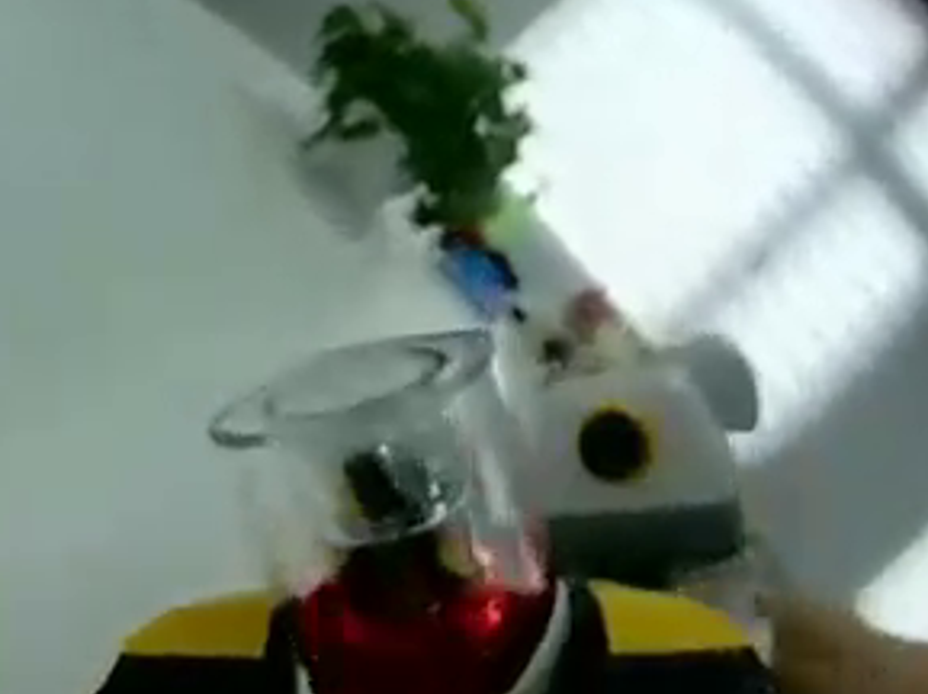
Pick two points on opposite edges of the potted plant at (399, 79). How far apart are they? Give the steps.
Actual size: about 34.7 cm
Endpoints: (323, 27), (514, 157)
Size in pixels = sqrt((514 - 323)^2 + (157 - 27)^2) = 231 px
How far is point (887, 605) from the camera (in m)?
2.013
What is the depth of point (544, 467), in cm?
22.2
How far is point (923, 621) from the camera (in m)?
1.961
